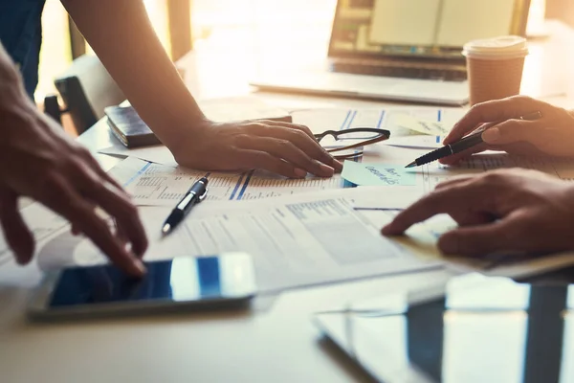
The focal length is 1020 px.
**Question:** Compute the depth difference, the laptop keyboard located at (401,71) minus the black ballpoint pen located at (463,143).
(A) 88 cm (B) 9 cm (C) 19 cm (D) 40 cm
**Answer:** D

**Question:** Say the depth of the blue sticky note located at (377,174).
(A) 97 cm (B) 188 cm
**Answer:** A

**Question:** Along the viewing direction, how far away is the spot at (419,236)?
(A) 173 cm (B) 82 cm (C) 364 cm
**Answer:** B

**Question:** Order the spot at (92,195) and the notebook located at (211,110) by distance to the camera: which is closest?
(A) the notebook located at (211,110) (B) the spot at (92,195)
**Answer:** B

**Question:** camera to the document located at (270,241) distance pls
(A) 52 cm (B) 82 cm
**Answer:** B

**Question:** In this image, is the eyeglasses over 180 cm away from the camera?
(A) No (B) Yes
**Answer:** A

